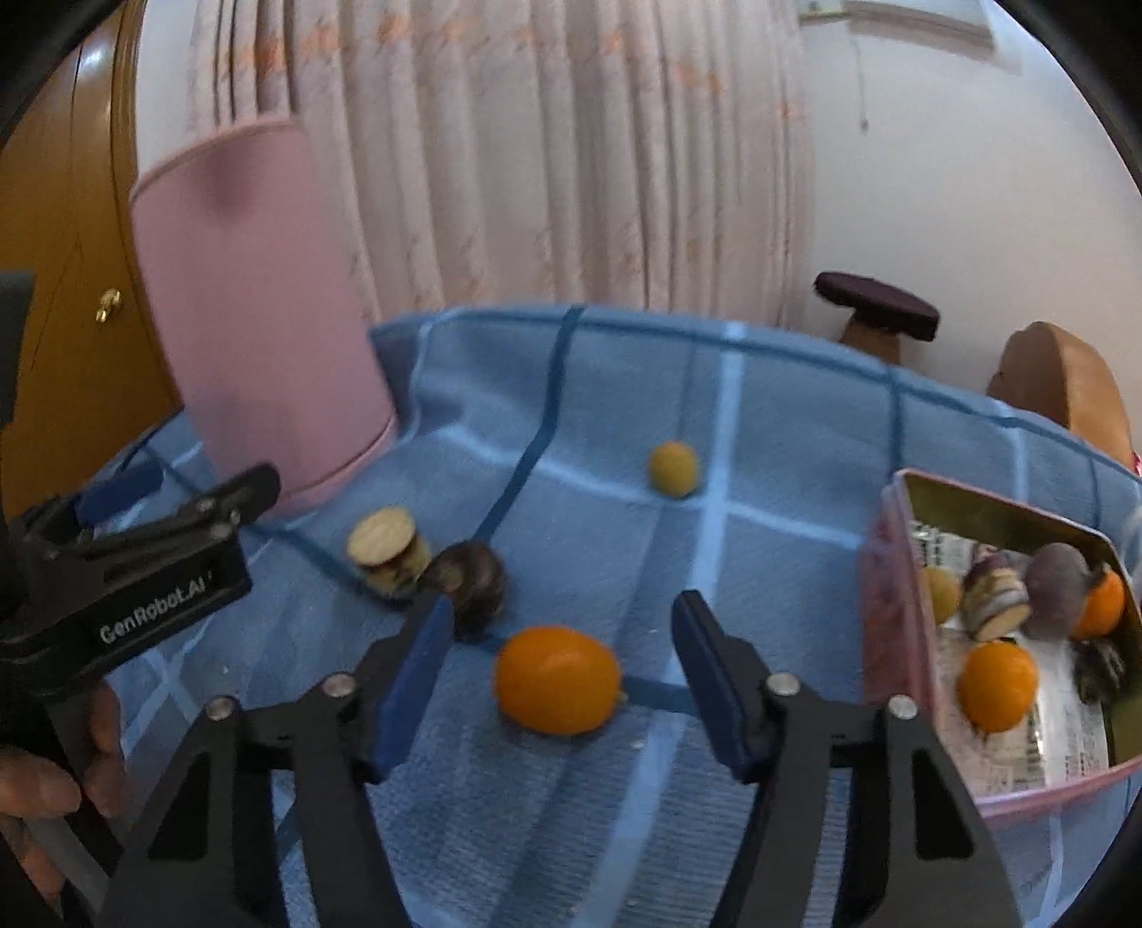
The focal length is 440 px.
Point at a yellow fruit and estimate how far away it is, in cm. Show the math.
Position in the image: (671, 465)
Edge pixels: (674, 441), (674, 497)
Apparent span = 497 - 441 = 56 px
Real span ≈ 2.8 cm
Depth = focal length × real span / apparent span = 440 × 2.8 / 56 = 22.0 cm
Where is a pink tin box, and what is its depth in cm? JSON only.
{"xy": [893, 591], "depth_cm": 12.7}
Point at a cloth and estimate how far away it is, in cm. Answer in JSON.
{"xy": [505, 826], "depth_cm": 10.6}
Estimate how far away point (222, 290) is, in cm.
15.2
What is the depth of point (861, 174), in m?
1.371
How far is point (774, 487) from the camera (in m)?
0.210
